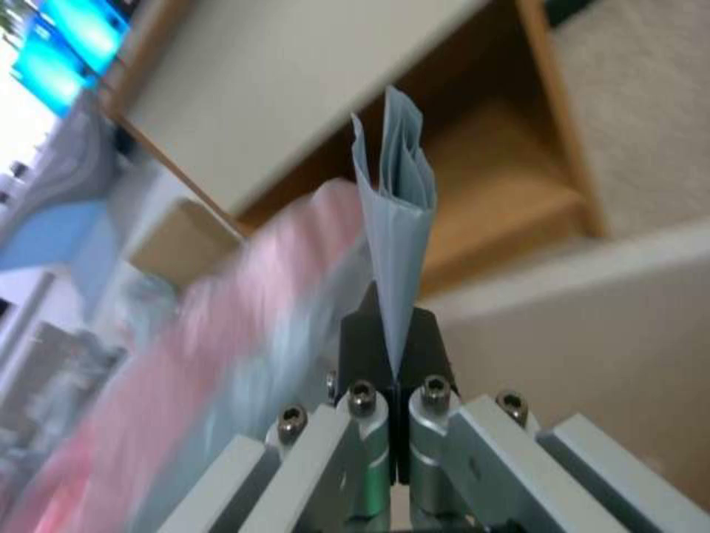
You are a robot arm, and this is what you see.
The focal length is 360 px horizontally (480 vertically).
Along the optical axis, point [479, 99] is offset behind point [618, 141] by 10.6 cm.
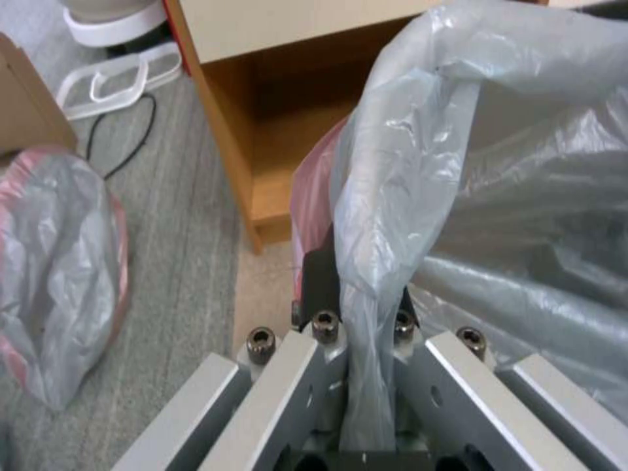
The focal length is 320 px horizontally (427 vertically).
Along the optical axis, point [188, 219] is offset behind point [125, 348] by 10.7 cm.
